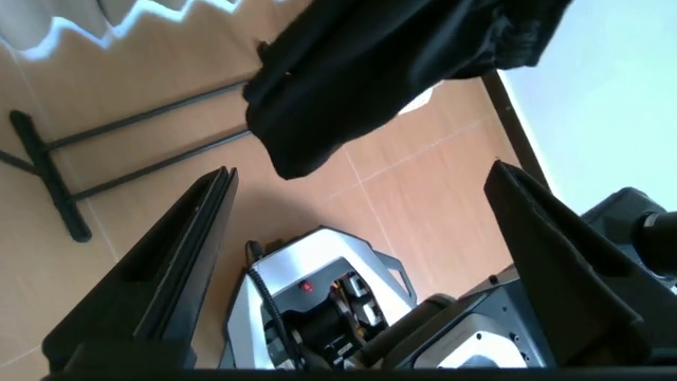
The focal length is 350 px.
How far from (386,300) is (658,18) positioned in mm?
1210

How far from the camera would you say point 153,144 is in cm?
110.3

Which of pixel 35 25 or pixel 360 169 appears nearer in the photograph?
pixel 35 25

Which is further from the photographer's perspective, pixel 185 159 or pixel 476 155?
pixel 476 155

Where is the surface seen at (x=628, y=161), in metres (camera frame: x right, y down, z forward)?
(1.117, -0.095, 1.327)

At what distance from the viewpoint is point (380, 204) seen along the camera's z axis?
136.0 cm

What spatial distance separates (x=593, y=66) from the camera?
1.285 m

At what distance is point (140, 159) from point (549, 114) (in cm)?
159.3

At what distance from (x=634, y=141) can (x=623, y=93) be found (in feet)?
0.603

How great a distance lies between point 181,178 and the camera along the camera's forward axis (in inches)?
43.90

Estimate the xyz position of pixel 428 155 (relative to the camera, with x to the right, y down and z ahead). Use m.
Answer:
(0.393, -0.136, 1.482)

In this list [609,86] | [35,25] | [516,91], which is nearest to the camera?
[35,25]

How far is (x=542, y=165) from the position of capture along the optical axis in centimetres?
161.9

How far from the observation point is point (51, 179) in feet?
3.176

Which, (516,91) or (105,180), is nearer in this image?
(105,180)

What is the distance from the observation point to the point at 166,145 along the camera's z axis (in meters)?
1.115

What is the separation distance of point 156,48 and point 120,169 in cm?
42.0

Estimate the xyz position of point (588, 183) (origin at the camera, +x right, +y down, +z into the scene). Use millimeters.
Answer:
(1079, -13, 1485)

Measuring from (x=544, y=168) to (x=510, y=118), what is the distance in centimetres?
28.4

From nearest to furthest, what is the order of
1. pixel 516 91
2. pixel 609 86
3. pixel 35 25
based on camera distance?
pixel 35 25 → pixel 609 86 → pixel 516 91

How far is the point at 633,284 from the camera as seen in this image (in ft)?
0.388

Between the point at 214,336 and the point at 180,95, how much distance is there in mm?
775

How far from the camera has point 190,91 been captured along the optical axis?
3.832 feet
